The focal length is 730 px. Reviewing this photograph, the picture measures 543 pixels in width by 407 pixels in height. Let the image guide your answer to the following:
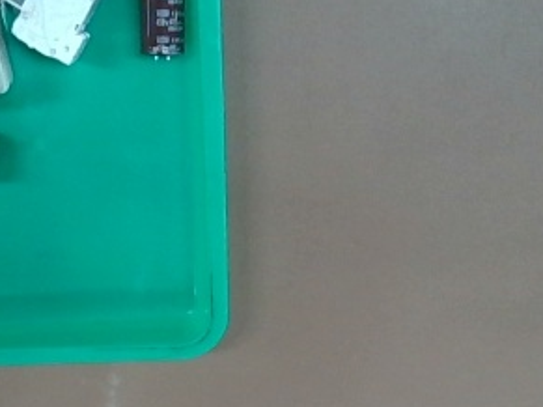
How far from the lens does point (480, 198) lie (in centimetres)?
56.6

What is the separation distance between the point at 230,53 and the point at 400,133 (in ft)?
0.438

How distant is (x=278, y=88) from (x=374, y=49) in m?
0.068

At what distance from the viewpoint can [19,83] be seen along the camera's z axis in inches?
19.76

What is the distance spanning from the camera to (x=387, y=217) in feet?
1.844

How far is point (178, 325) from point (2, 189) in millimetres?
169

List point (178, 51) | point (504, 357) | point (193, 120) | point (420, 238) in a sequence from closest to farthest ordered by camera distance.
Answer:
point (178, 51)
point (193, 120)
point (420, 238)
point (504, 357)

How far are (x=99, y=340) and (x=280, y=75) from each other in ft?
0.777

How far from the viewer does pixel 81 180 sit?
0.526 m

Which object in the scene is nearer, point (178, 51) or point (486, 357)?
point (178, 51)

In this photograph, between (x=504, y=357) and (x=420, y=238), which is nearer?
(x=420, y=238)

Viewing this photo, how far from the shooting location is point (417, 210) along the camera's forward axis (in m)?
0.563

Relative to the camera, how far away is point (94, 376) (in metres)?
0.572

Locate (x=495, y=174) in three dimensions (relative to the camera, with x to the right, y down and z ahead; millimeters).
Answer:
(158, -18, 562)

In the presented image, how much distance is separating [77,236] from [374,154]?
226 millimetres

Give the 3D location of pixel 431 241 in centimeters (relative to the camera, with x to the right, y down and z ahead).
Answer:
(11.8, 3.0, 57.1)

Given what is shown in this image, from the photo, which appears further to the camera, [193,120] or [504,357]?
[504,357]

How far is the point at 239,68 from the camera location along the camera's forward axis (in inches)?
20.47

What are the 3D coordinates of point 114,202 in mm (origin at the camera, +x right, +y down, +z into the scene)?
(-117, -1, 533)

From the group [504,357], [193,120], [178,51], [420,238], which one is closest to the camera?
[178,51]

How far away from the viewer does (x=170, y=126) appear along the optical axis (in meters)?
0.523

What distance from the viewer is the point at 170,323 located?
1.824ft

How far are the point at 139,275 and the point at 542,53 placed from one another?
0.320 metres
